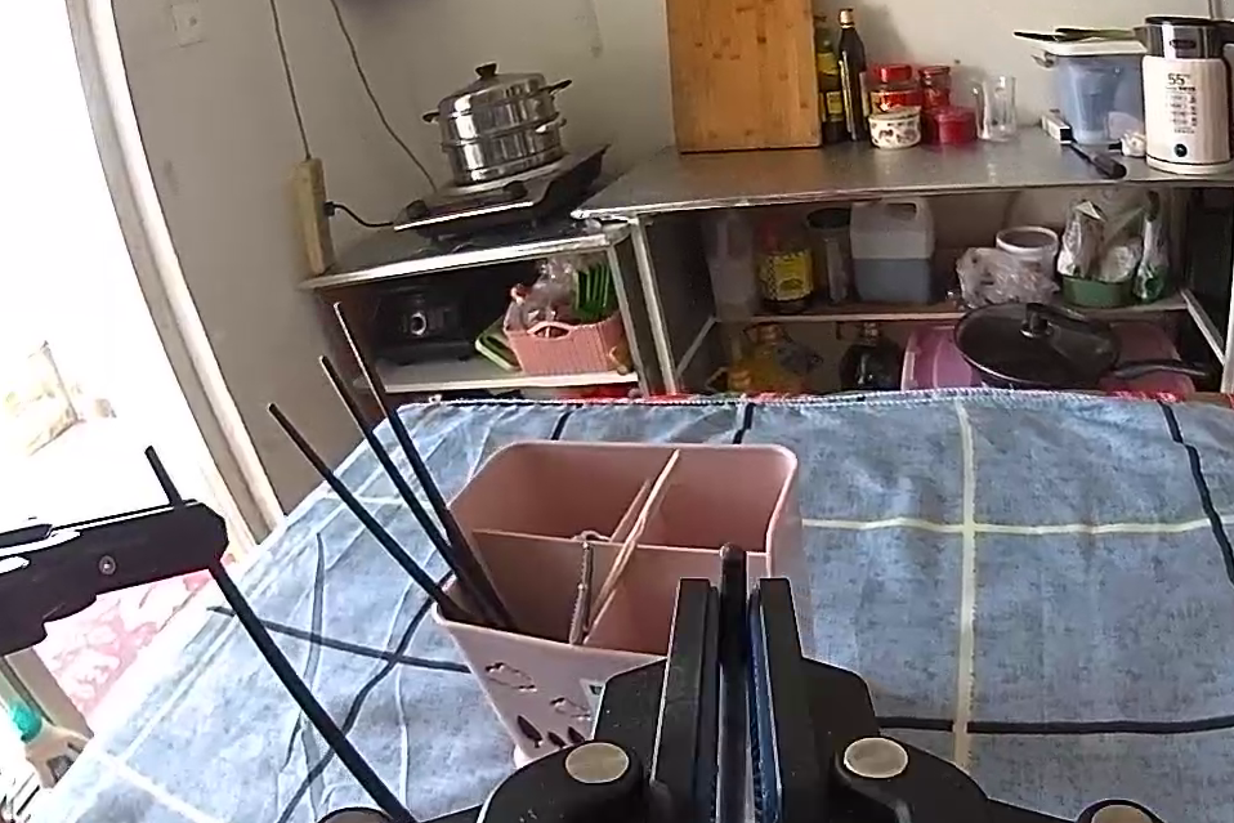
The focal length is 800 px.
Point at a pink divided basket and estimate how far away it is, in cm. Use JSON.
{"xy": [532, 509], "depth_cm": 37.8}
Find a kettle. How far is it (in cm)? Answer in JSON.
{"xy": [1190, 125], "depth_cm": 98.3}
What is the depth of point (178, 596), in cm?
163.8
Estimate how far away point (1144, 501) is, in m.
0.46
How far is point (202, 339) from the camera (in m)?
1.25
